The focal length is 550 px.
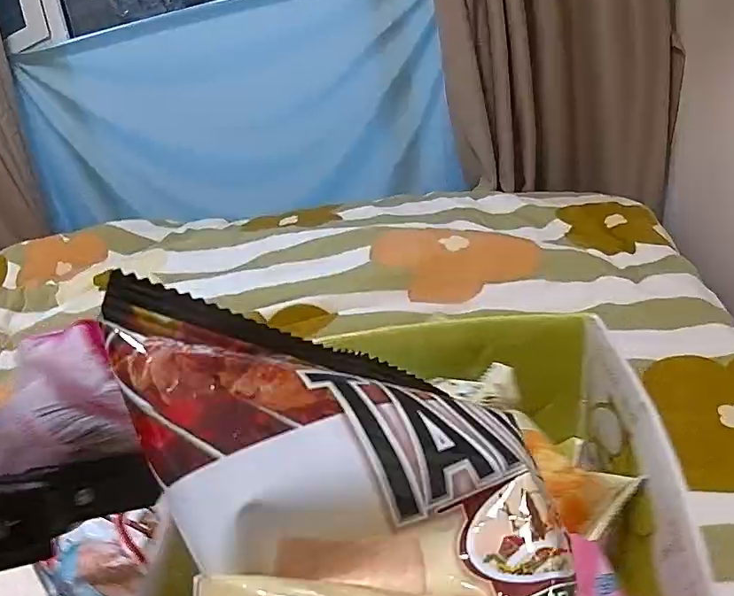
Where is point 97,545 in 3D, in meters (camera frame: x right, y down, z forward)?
(-0.182, 0.154, 0.300)

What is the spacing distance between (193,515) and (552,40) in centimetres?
139.2

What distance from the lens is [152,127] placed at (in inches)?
58.18

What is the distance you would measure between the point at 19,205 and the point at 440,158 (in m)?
1.24

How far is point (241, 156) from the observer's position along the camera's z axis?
1.53 m

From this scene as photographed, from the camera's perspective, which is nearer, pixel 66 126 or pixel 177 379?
pixel 177 379

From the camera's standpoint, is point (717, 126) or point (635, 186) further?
point (635, 186)

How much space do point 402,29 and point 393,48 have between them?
0.06 meters

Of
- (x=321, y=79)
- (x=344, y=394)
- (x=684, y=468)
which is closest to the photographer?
(x=344, y=394)

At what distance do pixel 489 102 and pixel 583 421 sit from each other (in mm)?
1087

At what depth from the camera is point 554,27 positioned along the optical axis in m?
1.17

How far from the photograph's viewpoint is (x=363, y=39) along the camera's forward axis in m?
1.35

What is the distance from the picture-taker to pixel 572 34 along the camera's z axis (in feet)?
3.96

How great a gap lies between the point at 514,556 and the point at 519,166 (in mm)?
1397

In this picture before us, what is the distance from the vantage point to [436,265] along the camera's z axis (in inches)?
38.04

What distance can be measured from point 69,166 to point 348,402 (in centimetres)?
176.5

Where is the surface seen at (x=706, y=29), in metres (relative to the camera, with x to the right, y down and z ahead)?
(0.717, -0.655, 0.926)

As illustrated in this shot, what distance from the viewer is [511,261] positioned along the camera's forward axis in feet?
3.13

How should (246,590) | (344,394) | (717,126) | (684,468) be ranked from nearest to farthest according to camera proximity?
(246,590), (344,394), (684,468), (717,126)

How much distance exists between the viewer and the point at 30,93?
1375mm

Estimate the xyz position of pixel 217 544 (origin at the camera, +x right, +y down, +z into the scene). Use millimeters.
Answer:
(-24, 38, 78)

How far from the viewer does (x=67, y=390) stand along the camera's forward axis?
0.454ft

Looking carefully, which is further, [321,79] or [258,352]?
[321,79]
